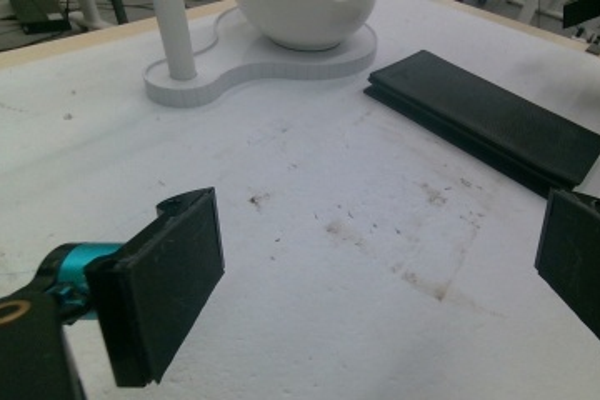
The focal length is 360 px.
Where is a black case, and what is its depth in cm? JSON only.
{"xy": [495, 117], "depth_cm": 29.3}
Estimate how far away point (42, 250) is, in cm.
17.6
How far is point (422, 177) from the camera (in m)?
0.26
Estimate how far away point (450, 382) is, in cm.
15.9
